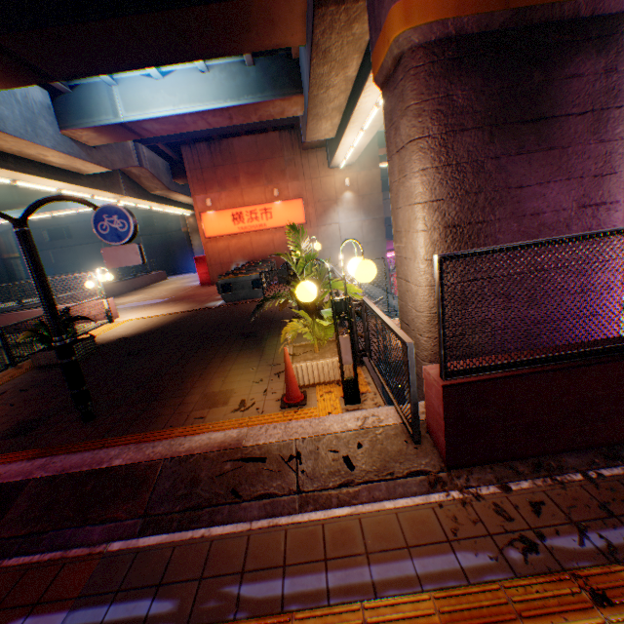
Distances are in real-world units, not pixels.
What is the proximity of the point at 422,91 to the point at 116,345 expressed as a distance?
9.97 metres

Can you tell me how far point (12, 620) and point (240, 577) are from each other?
1813 mm

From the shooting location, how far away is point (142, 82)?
1194 cm

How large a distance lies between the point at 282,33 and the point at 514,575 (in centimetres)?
1136

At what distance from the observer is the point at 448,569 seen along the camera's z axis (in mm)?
2371

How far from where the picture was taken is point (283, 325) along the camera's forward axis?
902 cm

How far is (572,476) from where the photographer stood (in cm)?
300

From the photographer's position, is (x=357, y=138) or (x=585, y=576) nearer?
(x=585, y=576)

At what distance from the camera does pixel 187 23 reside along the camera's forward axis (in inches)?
293

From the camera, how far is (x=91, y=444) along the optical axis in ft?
14.4

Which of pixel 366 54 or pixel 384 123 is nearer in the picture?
pixel 384 123

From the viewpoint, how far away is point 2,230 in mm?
32625

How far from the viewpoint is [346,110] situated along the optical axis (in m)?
11.7

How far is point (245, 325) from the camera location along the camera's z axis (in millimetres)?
9648

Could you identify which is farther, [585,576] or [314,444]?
[314,444]

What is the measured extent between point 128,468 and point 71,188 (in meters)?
16.8

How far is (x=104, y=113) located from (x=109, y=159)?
12.0 feet

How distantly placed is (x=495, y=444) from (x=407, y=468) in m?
0.93

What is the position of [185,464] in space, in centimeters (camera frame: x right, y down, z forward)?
(-149, 180, 368)

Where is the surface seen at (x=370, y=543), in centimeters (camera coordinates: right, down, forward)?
(49, 197, 265)

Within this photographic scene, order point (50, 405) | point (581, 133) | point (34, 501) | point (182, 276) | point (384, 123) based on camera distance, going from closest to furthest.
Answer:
point (34, 501), point (581, 133), point (384, 123), point (50, 405), point (182, 276)

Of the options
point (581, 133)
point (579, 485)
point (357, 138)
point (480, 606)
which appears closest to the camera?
point (480, 606)

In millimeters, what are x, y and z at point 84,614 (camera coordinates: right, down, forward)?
(-1776, 2361, 2434)
